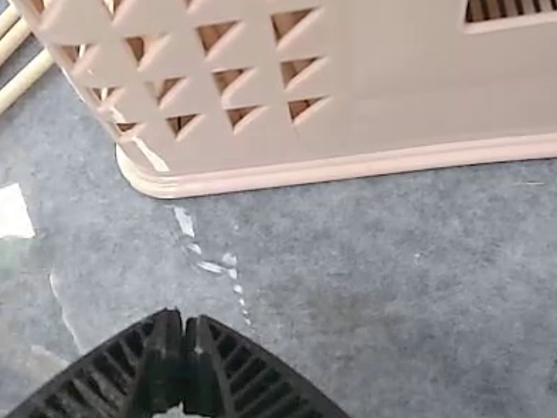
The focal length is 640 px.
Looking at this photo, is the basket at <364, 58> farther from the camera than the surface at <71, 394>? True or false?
true
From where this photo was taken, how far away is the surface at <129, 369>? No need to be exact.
11cm.
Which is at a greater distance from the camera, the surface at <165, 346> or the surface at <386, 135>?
The farther one is the surface at <386, 135>.
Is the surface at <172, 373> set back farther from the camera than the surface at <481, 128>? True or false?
false
